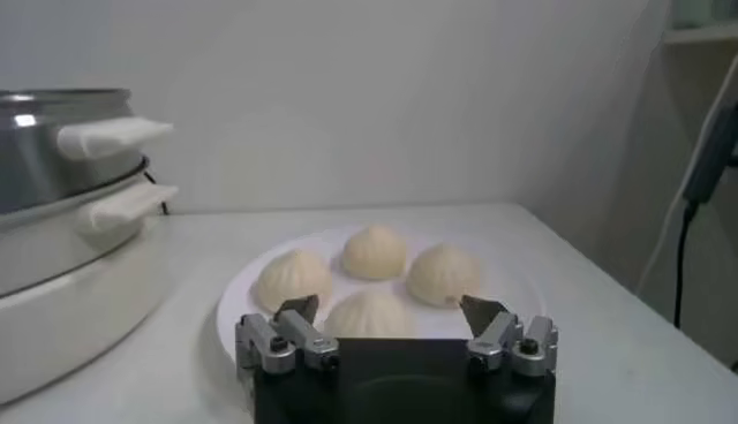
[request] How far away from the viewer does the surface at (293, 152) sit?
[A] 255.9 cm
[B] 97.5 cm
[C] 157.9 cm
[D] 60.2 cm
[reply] D
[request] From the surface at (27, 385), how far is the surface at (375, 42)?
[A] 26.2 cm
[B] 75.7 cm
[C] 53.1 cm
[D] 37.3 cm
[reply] C
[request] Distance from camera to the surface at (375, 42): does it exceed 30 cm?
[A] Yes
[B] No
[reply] A
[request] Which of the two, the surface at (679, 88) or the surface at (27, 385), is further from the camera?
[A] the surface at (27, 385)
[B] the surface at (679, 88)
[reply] B
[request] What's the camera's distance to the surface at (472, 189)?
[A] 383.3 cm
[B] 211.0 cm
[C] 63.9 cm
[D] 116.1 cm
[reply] C
